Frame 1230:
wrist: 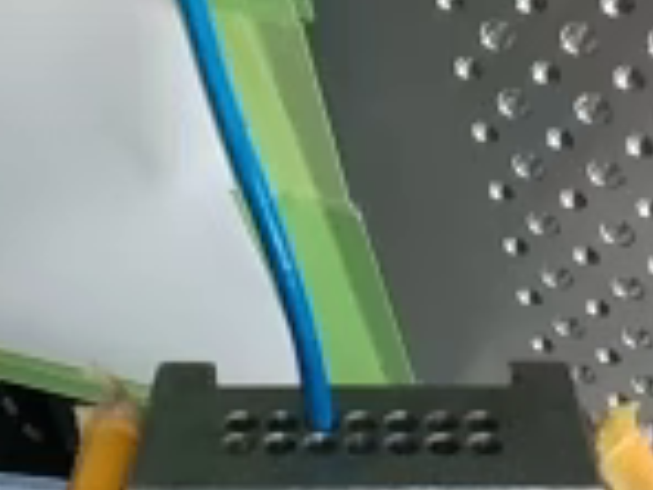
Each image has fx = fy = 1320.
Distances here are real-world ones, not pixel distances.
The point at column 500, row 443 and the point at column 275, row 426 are 0.022 meters apart.
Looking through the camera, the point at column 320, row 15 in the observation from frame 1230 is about 0.330 meters away.
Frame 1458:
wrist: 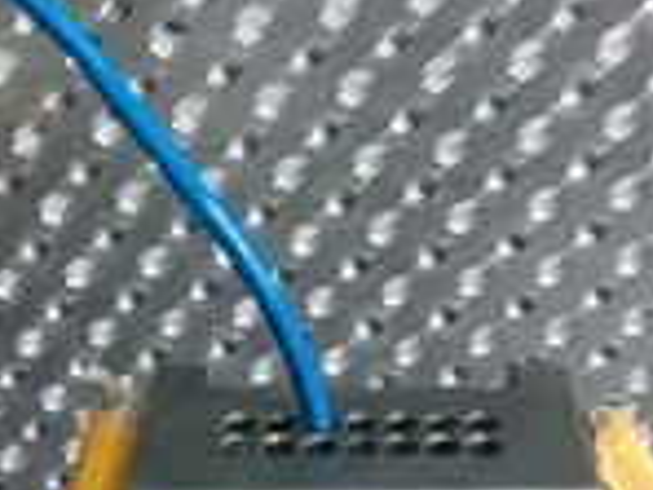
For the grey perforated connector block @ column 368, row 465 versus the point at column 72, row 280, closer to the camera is the grey perforated connector block @ column 368, row 465.
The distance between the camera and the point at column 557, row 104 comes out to 0.310 meters.
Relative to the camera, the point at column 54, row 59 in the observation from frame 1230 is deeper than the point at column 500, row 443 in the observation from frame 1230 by 0.277 meters.
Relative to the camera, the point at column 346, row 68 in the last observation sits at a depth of 0.307 meters.
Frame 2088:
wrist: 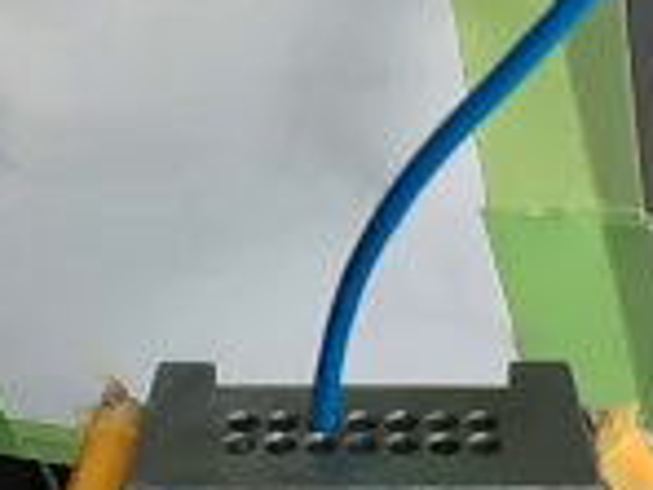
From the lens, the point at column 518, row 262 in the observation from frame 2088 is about 0.341 meters away.
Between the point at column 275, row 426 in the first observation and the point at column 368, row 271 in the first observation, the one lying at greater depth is the point at column 368, row 271 in the first observation.
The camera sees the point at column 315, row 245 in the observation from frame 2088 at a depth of 0.374 meters.
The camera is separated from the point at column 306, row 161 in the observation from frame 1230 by 0.373 meters.
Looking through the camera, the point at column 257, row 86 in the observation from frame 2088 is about 0.346 meters away.
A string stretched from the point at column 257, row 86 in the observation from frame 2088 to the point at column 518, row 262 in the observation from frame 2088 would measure 0.081 meters.
